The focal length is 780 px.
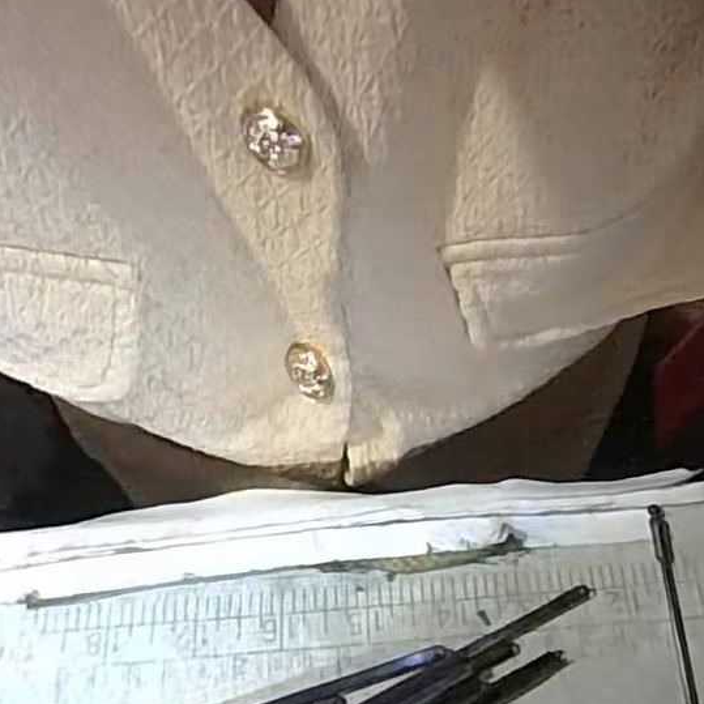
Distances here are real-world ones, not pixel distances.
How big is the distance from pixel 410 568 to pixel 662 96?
148 millimetres

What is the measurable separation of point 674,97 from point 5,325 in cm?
18.3

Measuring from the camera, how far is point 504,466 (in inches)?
14.55

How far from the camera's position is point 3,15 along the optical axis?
0.580 ft

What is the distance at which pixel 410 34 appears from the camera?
17.9 cm

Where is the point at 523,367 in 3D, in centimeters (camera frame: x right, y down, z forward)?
(6.0, 0.5, 26.4)

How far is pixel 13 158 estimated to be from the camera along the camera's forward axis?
0.189 meters

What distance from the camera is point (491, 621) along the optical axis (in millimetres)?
226

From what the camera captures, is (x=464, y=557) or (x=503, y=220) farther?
(x=464, y=557)

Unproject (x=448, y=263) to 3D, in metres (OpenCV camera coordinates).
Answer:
(0.029, -0.026, 0.225)

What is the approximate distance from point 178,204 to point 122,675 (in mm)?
134

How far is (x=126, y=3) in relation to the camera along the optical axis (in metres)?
0.178

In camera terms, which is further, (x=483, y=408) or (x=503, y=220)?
(x=483, y=408)

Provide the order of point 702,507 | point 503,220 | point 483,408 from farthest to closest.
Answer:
point 483,408 → point 702,507 → point 503,220

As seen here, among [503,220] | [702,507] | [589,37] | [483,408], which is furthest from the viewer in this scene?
[483,408]

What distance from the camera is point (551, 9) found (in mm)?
170

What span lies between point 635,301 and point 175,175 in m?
0.136

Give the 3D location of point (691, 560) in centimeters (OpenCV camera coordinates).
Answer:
(10.3, 6.3, 22.4)

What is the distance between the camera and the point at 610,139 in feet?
0.615

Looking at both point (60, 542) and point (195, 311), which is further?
point (60, 542)

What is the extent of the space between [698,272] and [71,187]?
0.169 m

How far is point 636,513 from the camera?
23.1cm

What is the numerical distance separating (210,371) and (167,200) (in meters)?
0.054
